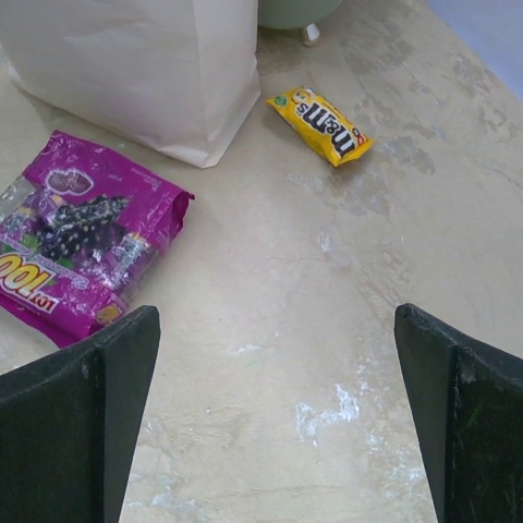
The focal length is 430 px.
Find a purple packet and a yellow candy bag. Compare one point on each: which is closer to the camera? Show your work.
Purple packet: pixel (62, 250), depth: about 35.0 cm
Yellow candy bag: pixel (327, 131), depth: about 46.0 cm
Comparison: 35.0 < 46.0
Answer: purple packet
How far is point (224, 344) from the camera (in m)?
0.388
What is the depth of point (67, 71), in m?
0.378
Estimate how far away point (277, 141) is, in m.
0.485
